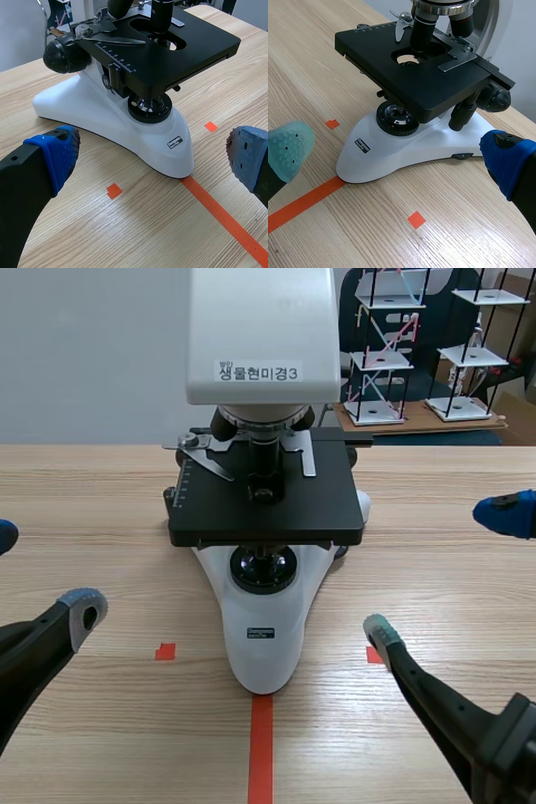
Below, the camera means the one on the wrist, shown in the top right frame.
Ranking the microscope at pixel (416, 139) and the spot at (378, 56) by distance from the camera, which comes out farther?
The microscope at pixel (416, 139).
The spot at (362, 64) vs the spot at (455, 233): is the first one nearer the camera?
Yes.
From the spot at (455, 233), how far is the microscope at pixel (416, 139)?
146 millimetres.
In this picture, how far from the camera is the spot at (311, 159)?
339 millimetres.
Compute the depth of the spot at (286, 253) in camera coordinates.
256 millimetres.
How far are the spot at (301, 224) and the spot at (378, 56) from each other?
225 millimetres.
